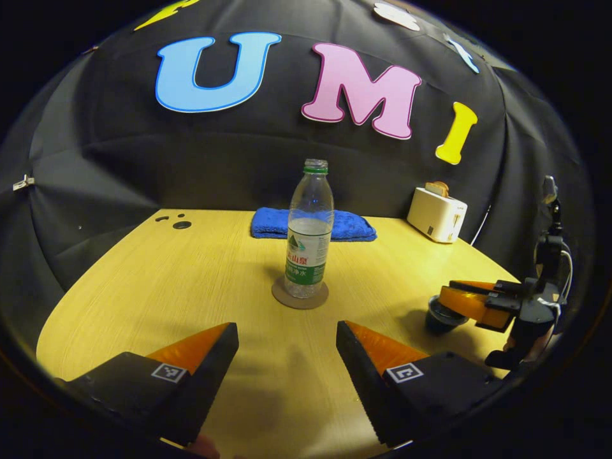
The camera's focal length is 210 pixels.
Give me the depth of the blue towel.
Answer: approximately 515 mm
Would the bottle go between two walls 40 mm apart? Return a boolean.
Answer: false
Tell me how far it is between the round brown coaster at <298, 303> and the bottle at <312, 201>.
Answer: approximately 173 mm
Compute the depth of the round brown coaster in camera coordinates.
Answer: approximately 294 mm
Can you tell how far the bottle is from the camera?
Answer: approximately 233 mm
